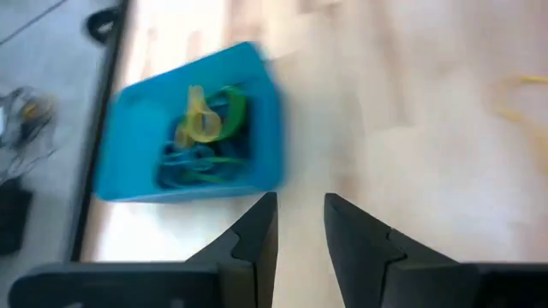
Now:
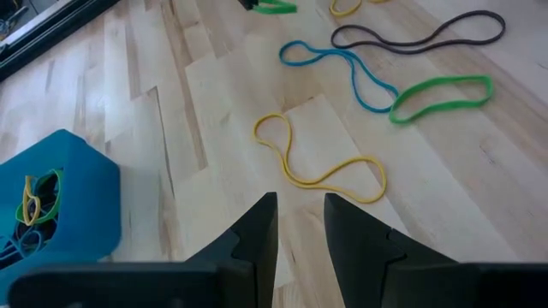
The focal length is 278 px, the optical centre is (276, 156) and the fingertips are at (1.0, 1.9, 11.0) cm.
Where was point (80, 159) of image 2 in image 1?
[259, 80]
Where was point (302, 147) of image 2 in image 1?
out of view
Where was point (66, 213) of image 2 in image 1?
[259, 145]
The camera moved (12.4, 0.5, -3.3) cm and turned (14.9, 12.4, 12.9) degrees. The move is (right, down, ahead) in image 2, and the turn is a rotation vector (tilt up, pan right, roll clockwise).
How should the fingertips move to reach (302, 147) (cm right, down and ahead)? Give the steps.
Same point in image 1: out of view, so can't triangulate
Estimated depth ≈ 24.4 cm
Right of the camera = (x − centre x) × depth ÷ focal length = (302 − 276) × 24.4 ÷ 278 = 2.3 cm
Down from the camera = (y − centre y) × depth ÷ focal length = (147 − 156) × 24.4 ÷ 278 = -0.8 cm
From the fingertips = (right, down, depth) − fingertips = (2.3, -0.8, 24.4) − (1.0, 1.9, 11.0) = (1.3, -2.7, 13.4) cm
Between the fingers? no
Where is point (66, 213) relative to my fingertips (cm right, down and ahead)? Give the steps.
Same point in image 1: (259, 145)
Lens distortion: small
Corrected for the turn = (259, 145) rotated by (-14.9, -12.4, -12.9) degrees = (202, 231)
Shift in x = 202 − 66 = 136 px
Pixels from centre = 202 − 276 = -74 px
Depth = (focal length × move right − pixels from centre × move ahead) ÷ shift = (278 × 12.4 − (-74) × (-3.3)) ÷ 136 = (3447.2 − 244.2) ÷ 136 = 3203 ÷ 136 = 23.6 cm
Right of the camera ≈ -18.1 cm
Down from the camera ≈ 4.9 cm
From the fingertips = (right, down, depth) − fingertips = (-18.1, 4.9, 23.6) − (1.0, 1.9, 11.0) = (-19.1, 3.0, 12.6) cm
Between the fingers? no
